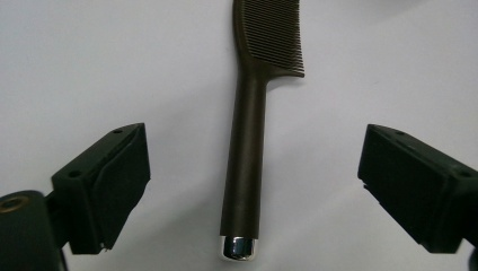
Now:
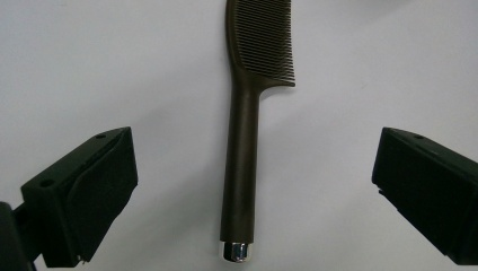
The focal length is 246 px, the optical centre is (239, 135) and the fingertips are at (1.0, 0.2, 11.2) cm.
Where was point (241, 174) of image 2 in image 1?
[246, 161]
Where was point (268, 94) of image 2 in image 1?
[276, 85]
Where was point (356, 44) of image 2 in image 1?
[367, 41]
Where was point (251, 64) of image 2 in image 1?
[259, 53]
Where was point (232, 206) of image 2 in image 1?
[235, 195]
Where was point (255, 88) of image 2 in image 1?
[262, 74]
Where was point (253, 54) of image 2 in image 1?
[260, 44]
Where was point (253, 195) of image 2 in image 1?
[258, 186]
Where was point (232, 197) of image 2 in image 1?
[235, 185]
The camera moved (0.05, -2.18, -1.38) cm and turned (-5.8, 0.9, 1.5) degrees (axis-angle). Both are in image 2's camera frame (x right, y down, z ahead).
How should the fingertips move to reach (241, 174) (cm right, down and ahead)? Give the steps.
In image 1: (246, 161)
Lens distortion: small
With the camera's turn undone = (246, 161) rotated by (5.8, -0.9, -1.5) degrees = (242, 136)
Disparity in y = 136 - 174 = -38 px
Pixels from centre = 136 - 135 = 1 px
Depth = (focal length * move down - pixels from centre * move ahead) / disparity = (246 * (-2.18) - 1 * (-1.38)) / (-38) = (-536.28 - (-1.38)) / (-38) = -534.9 / (-38) = 14.1 cm
Right of the camera = (x - centre x) * depth / focal length = (241 - 239) * 14.1 / 246 = 0.1 cm
Down from the camera = (y - centre y) * depth / focal length = (174 - 135) * 14.1 / 246 = 2.2 cm
Offset = (right, down, depth) - fingertips = (0.1, 2.2, 14.1) - (1.0, 0.2, 11.2) = (-0.9, 2.0, 2.9) cm
If I closed now, would that point be between the fingertips? no
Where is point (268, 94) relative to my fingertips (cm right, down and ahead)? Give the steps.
In image 1: (276, 85)
Lens distortion: small
With the camera's turn undone = (276, 85) rotated by (5.8, -0.9, -1.5) degrees = (271, 58)
Disparity in y = 58 - 94 = -36 px
Pixels from centre = 58 - 135 = -77 px
Depth = (focal length * move down - pixels from centre * move ahead) / disparity = (246 * (-2.18) - (-77) * (-1.38)) / (-36) = (-536.28 - 106.26) / (-36) = -642.54 / (-36) = 17.8 cm
Right of the camera = (x - centre x) * depth / focal length = (268 - 239) * 17.8 / 246 = 2.1 cm
Down from the camera = (y - centre y) * depth / focal length = (94 - 135) * 17.8 / 246 = -3.0 cm
Offset = (right, down, depth) - fingertips = (2.1, -3.0, 17.8) - (1.0, 0.2, 11.2) = (1.1, -3.2, 6.6) cm
If I closed now, would that point be between the fingertips? no
